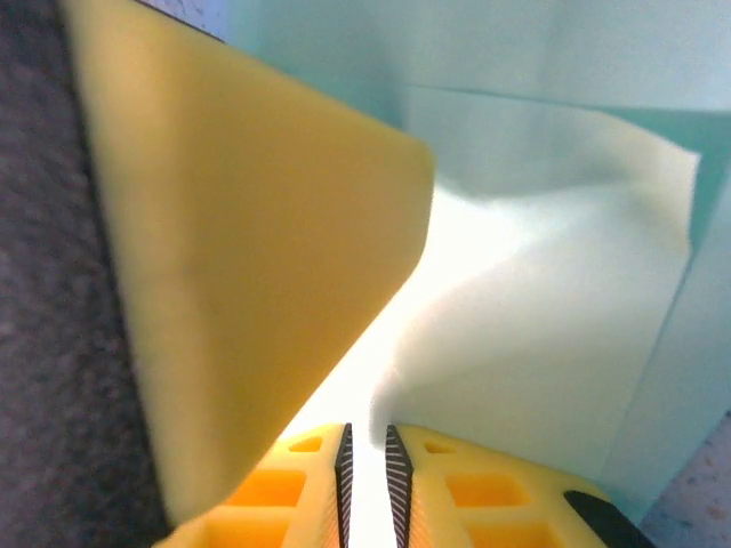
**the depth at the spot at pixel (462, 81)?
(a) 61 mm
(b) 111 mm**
a

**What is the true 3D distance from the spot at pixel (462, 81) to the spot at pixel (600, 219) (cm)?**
2.6 cm

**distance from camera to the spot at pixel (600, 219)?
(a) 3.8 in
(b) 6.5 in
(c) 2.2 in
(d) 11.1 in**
c

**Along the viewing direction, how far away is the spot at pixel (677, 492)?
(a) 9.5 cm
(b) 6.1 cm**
b

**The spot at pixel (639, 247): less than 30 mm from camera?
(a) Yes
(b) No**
b

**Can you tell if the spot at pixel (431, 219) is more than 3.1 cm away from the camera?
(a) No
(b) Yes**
b

